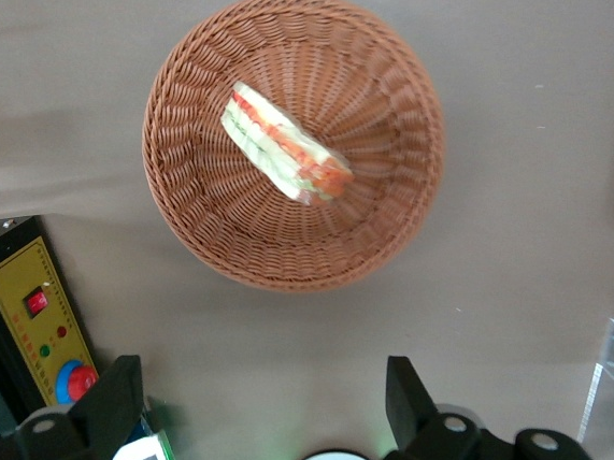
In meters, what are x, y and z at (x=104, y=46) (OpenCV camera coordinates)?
(-0.206, -0.187, 0.417)

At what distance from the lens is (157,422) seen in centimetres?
61.4

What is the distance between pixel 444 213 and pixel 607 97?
0.197 metres

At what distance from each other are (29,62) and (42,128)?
6.7cm

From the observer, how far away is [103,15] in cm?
40.7

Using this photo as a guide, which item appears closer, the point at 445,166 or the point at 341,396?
the point at 445,166

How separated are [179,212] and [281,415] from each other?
13.95 inches

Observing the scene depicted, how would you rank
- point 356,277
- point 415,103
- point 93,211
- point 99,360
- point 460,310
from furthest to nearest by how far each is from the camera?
point 99,360 > point 460,310 > point 93,211 > point 356,277 > point 415,103

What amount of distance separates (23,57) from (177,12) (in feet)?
0.562

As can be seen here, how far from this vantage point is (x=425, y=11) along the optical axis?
0.402 m

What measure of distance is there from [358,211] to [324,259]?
67mm

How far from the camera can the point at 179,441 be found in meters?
0.635

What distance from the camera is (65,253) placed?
510 millimetres

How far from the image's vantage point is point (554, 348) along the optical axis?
0.559 meters

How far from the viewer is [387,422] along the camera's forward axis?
2.020 ft

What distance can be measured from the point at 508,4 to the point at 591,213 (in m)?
0.253

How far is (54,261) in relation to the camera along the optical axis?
515mm

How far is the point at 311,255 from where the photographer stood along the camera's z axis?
47.9 centimetres

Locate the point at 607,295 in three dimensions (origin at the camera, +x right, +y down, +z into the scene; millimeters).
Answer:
(375, 81, 526)

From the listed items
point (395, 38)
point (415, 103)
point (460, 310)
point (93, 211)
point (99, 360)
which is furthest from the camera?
point (99, 360)

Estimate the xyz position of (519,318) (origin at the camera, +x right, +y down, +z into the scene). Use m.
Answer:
(0.275, 0.114, 0.541)

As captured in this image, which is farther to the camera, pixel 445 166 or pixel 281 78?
pixel 445 166

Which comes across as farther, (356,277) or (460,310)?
(460,310)
